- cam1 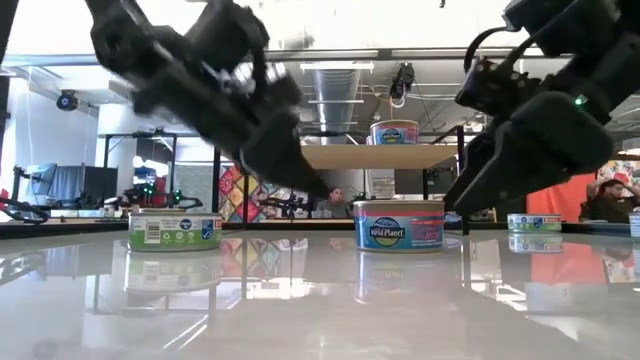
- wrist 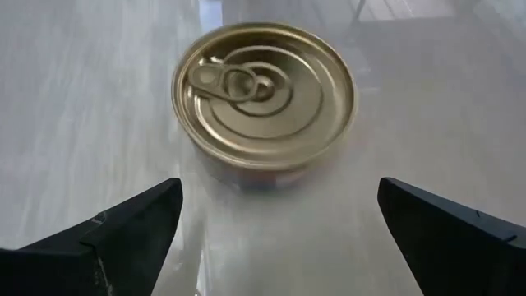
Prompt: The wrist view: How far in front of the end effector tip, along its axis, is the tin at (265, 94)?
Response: 0.036 meters

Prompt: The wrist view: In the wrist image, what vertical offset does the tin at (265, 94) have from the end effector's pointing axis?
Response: up 0.034 meters

